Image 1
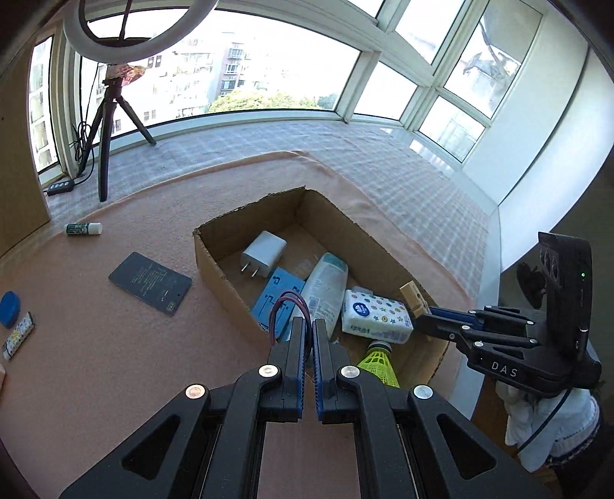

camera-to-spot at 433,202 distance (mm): 603
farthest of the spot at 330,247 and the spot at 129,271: spot at 330,247
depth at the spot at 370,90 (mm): 835
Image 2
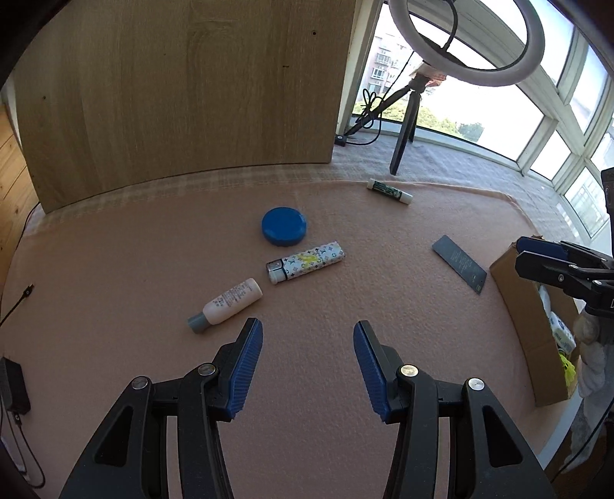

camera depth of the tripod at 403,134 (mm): 341
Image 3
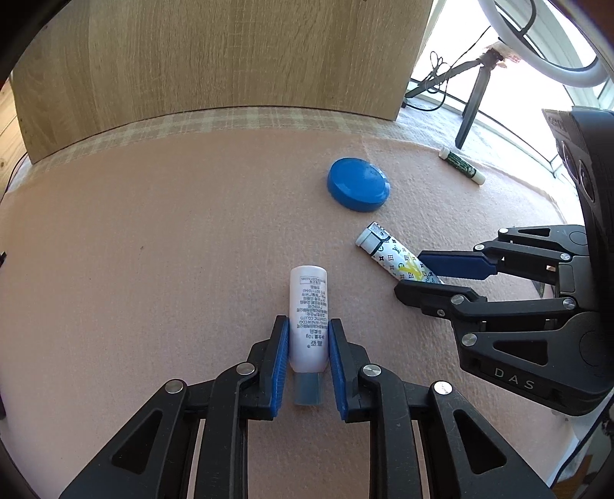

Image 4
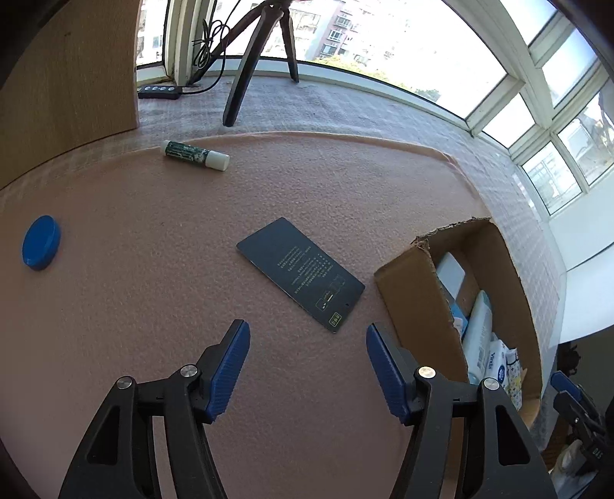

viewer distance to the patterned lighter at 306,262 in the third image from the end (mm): 236
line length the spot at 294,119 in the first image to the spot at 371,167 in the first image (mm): 297
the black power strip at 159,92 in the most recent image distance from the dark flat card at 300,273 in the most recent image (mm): 306
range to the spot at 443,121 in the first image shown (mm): 1126
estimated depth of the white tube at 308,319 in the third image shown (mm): 113
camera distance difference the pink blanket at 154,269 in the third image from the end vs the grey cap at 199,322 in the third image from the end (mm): 34
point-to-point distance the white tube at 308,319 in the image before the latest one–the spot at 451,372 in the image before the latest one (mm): 113
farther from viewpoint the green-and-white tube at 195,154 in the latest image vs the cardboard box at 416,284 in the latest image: green-and-white tube
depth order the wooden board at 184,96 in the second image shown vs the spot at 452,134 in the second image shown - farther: spot at 452,134 in the second image shown
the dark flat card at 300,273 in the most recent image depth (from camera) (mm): 182
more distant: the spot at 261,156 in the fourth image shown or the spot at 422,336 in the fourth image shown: spot at 261,156 in the fourth image shown
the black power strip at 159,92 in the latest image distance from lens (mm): 208
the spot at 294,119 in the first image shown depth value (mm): 654
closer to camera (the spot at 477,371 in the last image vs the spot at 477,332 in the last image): spot at 477,371 in the last image
